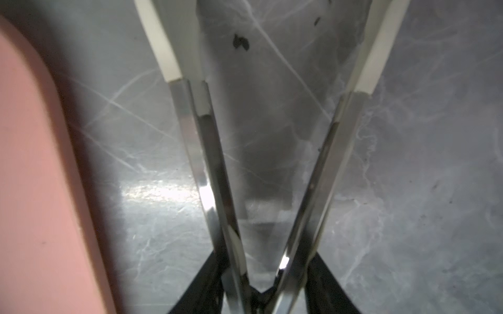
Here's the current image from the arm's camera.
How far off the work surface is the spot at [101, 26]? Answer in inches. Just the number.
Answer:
0.0
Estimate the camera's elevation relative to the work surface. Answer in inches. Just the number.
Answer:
3.7
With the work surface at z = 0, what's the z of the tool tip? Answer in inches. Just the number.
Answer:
0.8
